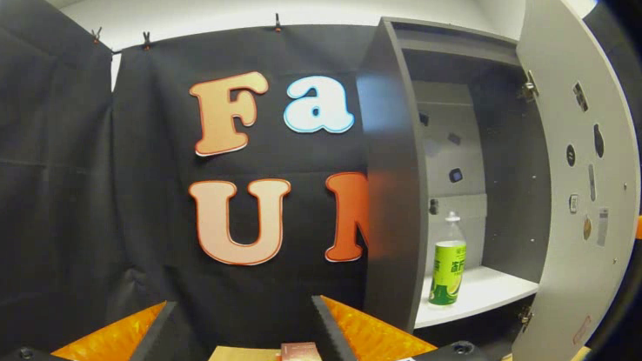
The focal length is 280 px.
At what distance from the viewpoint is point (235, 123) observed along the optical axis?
89.2cm

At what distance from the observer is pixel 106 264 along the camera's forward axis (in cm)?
64.6

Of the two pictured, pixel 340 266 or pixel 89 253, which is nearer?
pixel 89 253

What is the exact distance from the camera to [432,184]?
763 mm

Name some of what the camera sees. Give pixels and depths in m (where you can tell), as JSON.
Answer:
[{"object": "cabinet", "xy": [391, 182], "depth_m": 0.567}, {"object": "white shelf", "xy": [487, 291]}, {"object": "green-labelled bottle", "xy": [447, 261], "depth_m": 0.480}]

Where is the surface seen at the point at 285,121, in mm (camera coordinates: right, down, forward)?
(-112, -223, 904)

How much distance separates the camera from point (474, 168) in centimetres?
77.7

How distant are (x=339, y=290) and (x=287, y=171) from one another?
471 mm

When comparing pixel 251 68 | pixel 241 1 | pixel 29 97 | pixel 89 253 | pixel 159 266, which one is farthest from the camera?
pixel 241 1

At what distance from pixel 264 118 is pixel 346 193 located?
0.389 meters

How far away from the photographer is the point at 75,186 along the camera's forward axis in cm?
55.9

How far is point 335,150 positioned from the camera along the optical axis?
89.7cm

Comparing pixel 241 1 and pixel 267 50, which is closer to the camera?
pixel 267 50

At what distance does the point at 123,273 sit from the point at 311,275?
63.9cm

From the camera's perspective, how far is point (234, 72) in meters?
0.912

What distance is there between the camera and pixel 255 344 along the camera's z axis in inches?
33.02

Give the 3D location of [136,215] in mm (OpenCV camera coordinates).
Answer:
(-607, 139, 772)

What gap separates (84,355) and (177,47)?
118.8 centimetres
